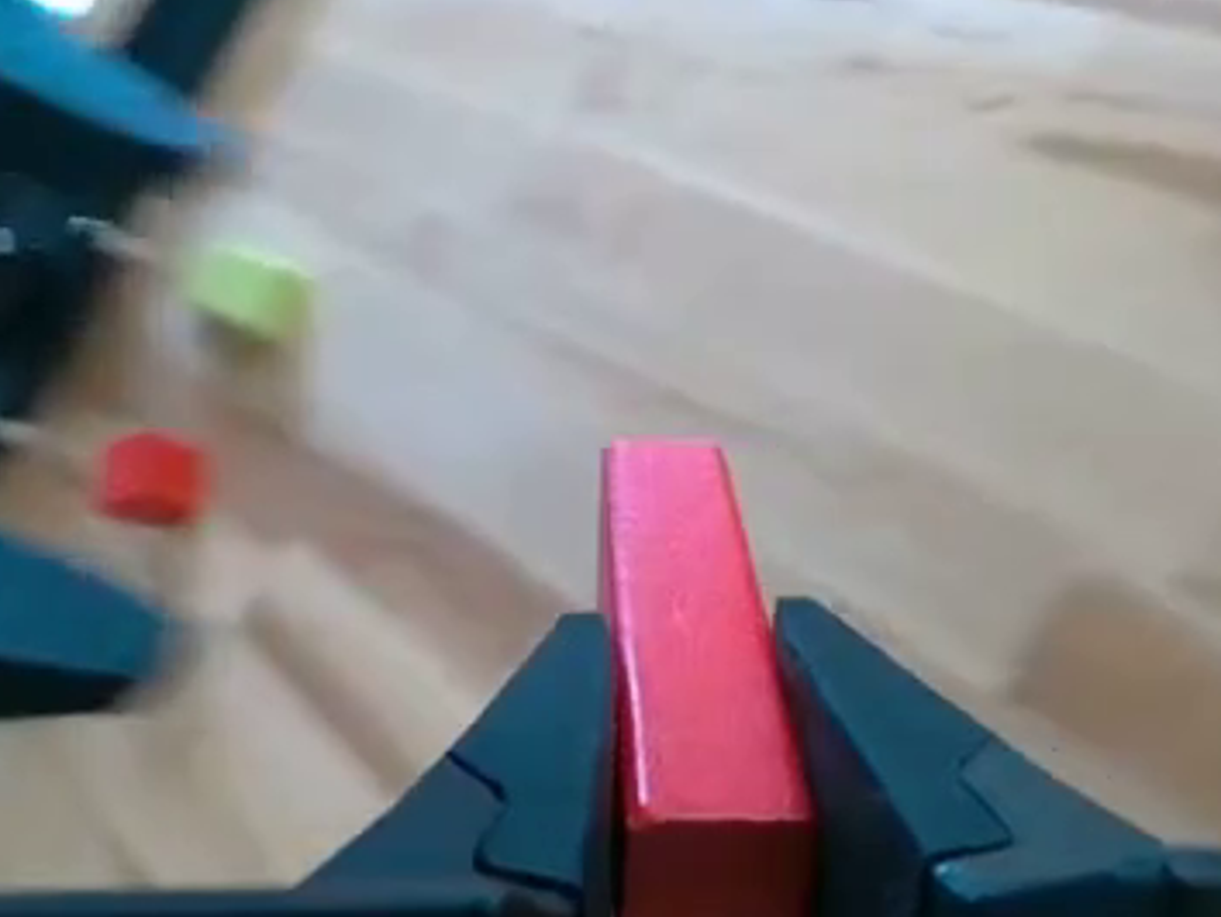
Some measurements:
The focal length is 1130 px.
How much jaw opening does the yellow-green block at column 246, row 284 require? Answer in a sentence. To grasp the yellow-green block at column 246, row 284, the gripper must open about 3.6 cm.
Could you tell me whether the red block at column 153, row 480 would fit into a gap 3 cm wide? no
Give me the range from the camera to the red block at column 153, row 480. Answer in a sentence. The camera sees the red block at column 153, row 480 at a depth of 45.9 cm.
